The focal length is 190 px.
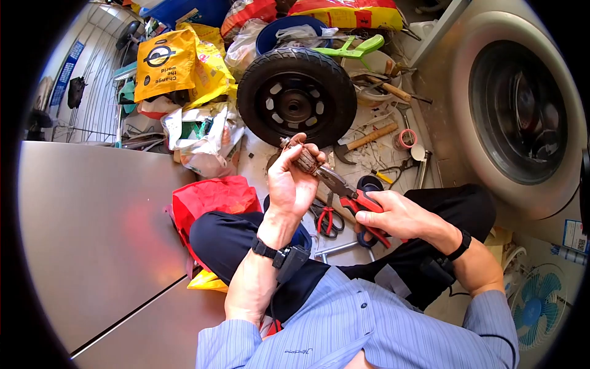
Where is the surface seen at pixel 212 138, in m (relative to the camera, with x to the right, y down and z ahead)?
(-0.327, -0.182, 0.581)

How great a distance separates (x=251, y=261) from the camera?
31.2 centimetres

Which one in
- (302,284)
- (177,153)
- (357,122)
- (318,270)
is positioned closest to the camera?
(302,284)

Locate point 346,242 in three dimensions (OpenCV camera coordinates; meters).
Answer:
(0.162, 0.219, 0.762)

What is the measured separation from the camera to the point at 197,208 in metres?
0.451

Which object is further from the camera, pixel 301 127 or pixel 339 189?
pixel 301 127

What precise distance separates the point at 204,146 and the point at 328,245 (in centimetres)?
62.0

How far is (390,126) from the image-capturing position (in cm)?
71.2

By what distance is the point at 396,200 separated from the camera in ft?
0.876

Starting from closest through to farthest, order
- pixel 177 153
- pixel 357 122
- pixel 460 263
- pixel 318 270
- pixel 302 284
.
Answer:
pixel 460 263
pixel 302 284
pixel 318 270
pixel 177 153
pixel 357 122

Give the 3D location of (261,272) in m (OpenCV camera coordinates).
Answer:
(-0.081, 0.144, 0.305)

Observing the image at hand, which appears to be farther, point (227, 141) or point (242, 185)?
point (242, 185)

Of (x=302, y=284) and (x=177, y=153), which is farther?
(x=177, y=153)

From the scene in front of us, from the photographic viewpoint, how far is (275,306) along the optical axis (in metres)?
0.362

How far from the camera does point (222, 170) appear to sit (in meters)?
0.695

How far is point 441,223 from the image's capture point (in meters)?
0.241

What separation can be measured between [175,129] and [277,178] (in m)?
0.566

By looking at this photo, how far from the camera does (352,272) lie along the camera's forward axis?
17.40 inches

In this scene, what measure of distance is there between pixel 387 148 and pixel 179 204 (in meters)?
0.788

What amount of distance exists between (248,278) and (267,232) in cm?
9.3

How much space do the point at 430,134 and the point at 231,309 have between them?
2.708 ft

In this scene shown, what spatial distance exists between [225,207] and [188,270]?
280 millimetres

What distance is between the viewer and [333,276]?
1.286 ft
